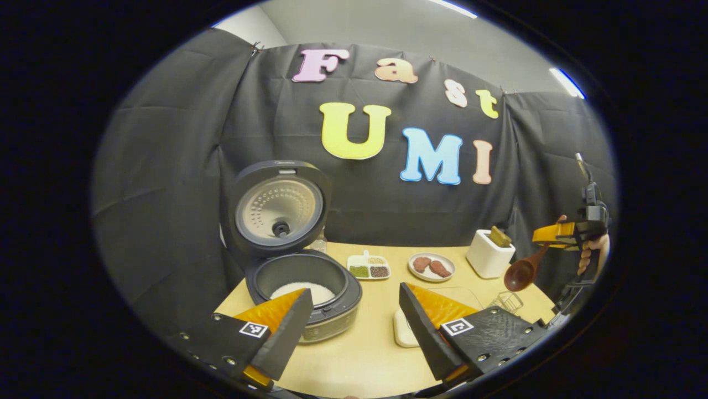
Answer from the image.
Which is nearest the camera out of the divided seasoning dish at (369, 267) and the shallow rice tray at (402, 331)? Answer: the shallow rice tray
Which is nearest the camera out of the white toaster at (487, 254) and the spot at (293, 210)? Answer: the spot at (293, 210)
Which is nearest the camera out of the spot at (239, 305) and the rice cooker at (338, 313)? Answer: the rice cooker at (338, 313)
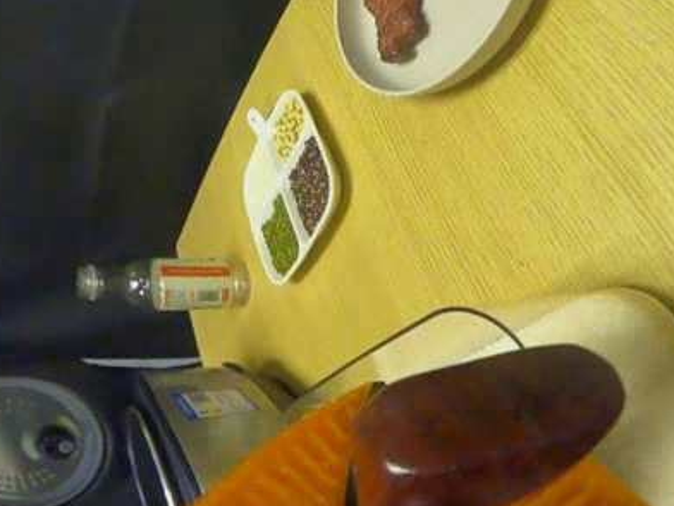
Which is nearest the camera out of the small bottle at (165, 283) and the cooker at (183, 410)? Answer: the cooker
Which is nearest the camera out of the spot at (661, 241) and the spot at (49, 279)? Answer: the spot at (661, 241)
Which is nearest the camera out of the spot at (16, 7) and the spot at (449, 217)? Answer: the spot at (449, 217)
